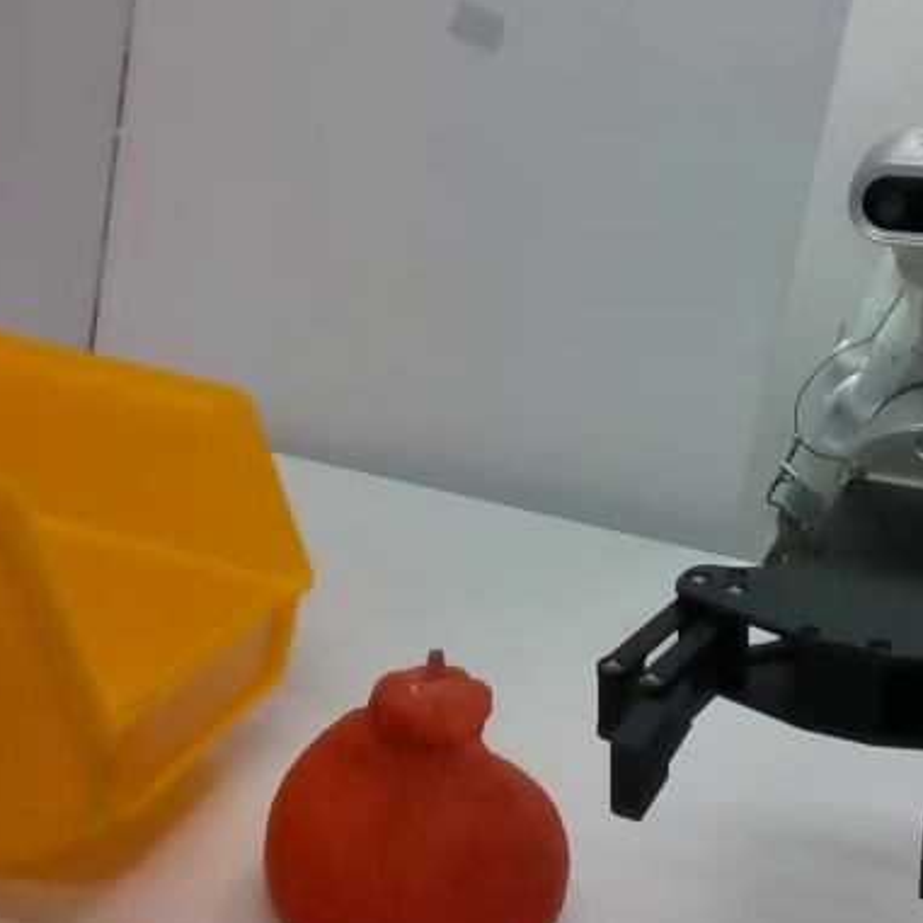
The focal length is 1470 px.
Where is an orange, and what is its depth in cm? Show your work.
Pixel: (417, 844)
Opposite edges: (272, 803), (553, 803)
Size in the image = 553 - 272 = 281 px
True size: about 7.9 cm
Distance = focal length * true size / size in the image = 1470 * 7.9 / 281 = 41.3 cm
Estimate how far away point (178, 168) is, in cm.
88.1
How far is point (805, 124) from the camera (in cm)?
84.4
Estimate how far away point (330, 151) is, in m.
0.871
